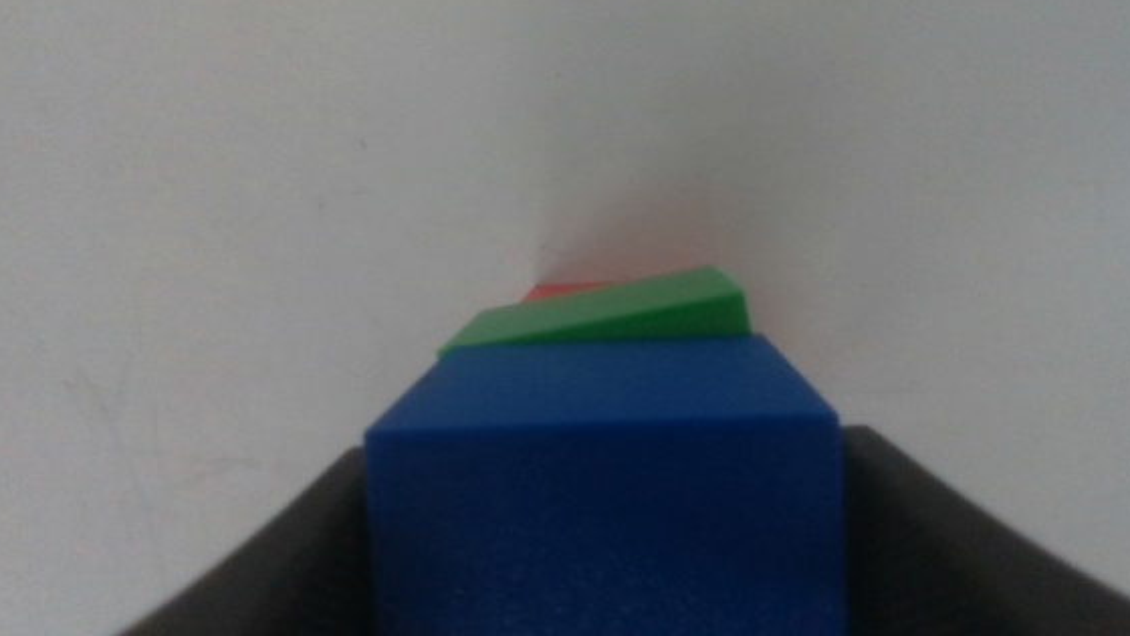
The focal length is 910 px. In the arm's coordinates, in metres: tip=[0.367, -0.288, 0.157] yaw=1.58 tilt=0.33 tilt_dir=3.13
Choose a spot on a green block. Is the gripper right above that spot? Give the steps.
Green block: at (685, 303)
Spot straight below the gripper: (631, 496)
Error right in the picture ≈ 0.013 m
Error up in the picture ≈ 0.019 m
Picture right, in the arm's axes = (cos(yaw), sin(yaw)) = (cos(1.58), sin(1.58)) = (-0.009, 1.000)
Picture up, in the arm's axes = (-sin(yaw), cos(yaw)) = (-1.000, -0.009)
Move = error right × picture right + error up × picture up = 0.013 × (-0.009, 1.000) + 0.019 × (-1.000, -0.009) = (-0.019, 0.013) m
Goal = tip + move = (0.367, -0.288) + (-0.019, 0.013) = (0.348, -0.275) m
Length of the move = √((-0.019)² + 0.013²) = 0.023 m
Lined up (within 0.02 m)? 0.023 ≥ 0.02, so no
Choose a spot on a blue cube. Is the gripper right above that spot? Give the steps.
Blue cube: at (604, 483)
Spot straight below the gripper: (631, 496)
Error right in the picture ≈ -0.003 m
Error up in the picture ≈ 0.007 m
Picture right, in the arm's axes = (cos(yaw), sin(yaw)) = (cos(1.58), sin(1.58)) = (-0.009, 1.000)
Picture up, in the arm's axes = (-sin(yaw), cos(yaw)) = (-1.000, -0.009)
Move = error right × picture right + error up × picture up = -0.003 × (-0.009, 1.000) + 0.007 × (-1.000, -0.009) = (-0.007, -0.003) m
Goal = tip + move = (0.367, -0.288) + (-0.007, -0.003) = (0.360, -0.291) m
Length of the move = √((-0.007)² + (-0.003)²) = 0.008 m
Lined up (within 0.02 m)? 0.008 < 0.02, so yes
